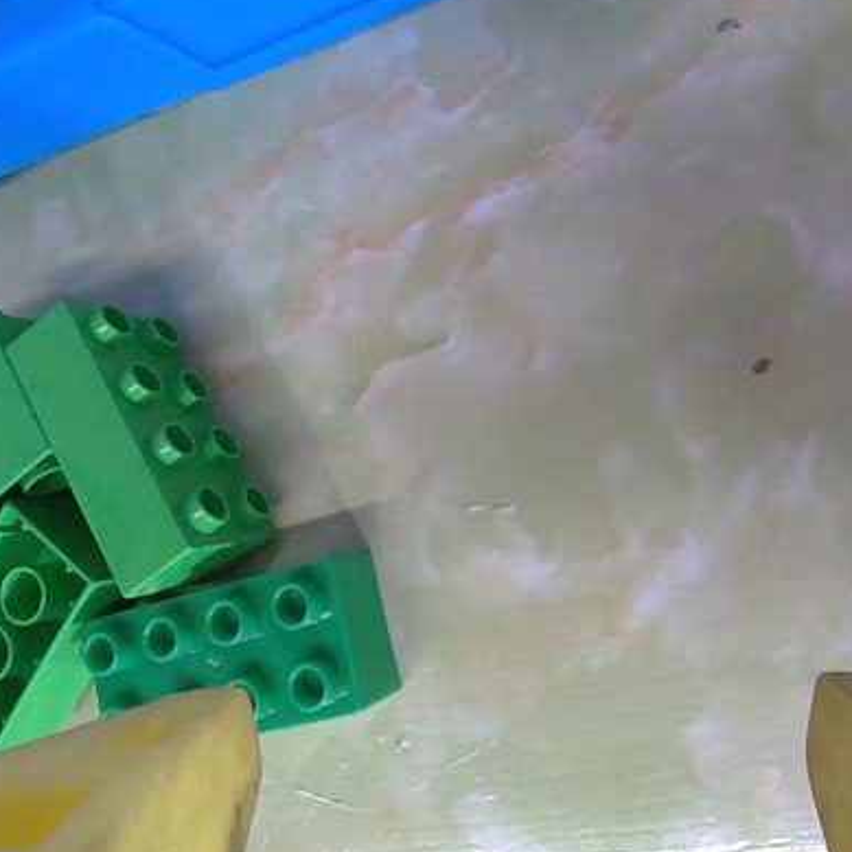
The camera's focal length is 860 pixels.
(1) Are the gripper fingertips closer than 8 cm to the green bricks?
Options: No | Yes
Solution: No
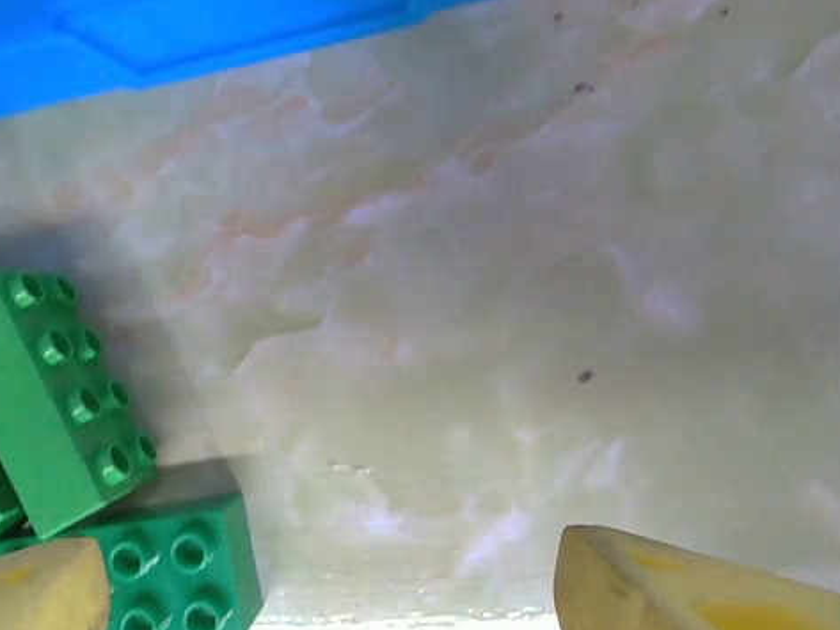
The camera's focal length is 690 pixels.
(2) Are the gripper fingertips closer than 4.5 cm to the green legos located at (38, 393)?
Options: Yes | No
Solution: No
